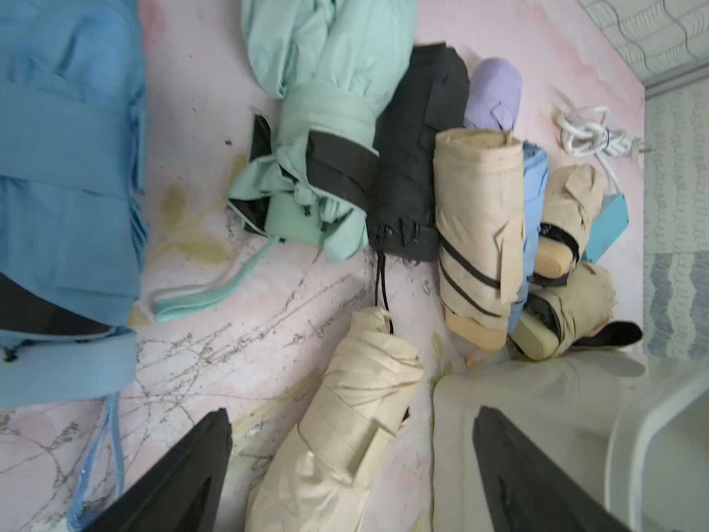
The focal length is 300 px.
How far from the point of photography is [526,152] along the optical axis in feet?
0.730

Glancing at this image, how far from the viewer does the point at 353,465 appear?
17.2 centimetres

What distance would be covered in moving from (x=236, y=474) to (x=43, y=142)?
7.37 inches

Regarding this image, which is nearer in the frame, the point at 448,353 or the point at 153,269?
the point at 153,269

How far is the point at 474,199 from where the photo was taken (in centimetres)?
18.4

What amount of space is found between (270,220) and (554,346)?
294mm

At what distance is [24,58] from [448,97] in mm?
227

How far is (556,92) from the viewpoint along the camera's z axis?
41.2 centimetres

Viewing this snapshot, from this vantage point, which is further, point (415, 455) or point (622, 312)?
point (622, 312)

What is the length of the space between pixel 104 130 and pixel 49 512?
6.58 inches

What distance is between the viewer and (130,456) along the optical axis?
159 mm

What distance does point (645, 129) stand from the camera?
26.14 inches

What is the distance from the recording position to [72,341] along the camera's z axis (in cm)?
12.3

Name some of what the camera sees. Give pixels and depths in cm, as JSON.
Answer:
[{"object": "pink worktop", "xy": [255, 322], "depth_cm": 19.4}]

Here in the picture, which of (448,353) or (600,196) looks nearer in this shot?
(448,353)

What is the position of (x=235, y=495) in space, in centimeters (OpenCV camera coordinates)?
(-7.4, 13.4, 18.9)

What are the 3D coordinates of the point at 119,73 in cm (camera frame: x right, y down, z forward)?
(-9.4, -7.2, 11.7)

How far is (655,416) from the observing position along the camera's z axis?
0.499 feet
